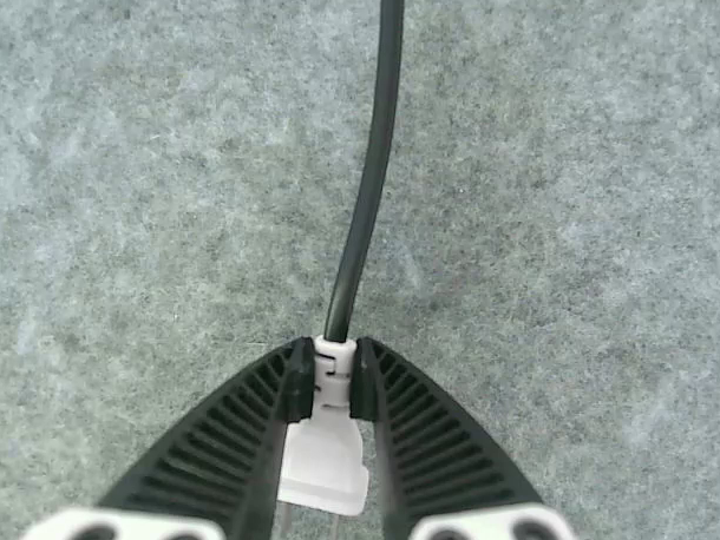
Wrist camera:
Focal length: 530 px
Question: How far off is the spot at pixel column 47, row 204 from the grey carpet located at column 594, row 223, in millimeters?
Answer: 184 mm

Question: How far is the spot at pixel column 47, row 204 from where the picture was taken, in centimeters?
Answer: 17.8 cm

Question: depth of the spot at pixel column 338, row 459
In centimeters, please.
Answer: 13.7 cm

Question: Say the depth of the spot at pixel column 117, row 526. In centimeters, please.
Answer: 7.3 cm

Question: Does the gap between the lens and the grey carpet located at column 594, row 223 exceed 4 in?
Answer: yes

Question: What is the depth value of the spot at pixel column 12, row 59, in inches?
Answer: 7.3 in

